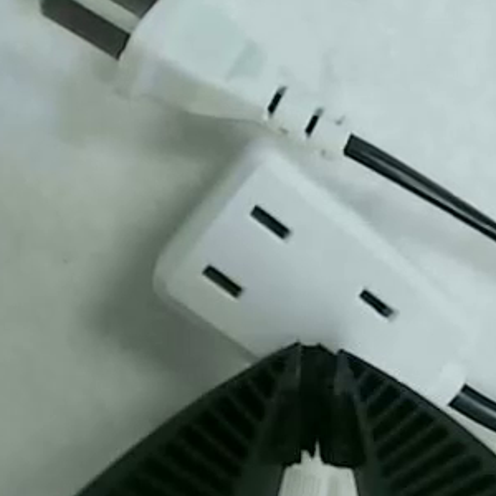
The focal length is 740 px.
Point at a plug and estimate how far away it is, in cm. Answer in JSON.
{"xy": [187, 57], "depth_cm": 12.2}
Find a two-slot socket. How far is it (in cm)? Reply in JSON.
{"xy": [260, 214], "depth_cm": 13.7}
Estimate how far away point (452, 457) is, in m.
0.105
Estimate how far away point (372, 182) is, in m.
0.154
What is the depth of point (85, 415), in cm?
13.6
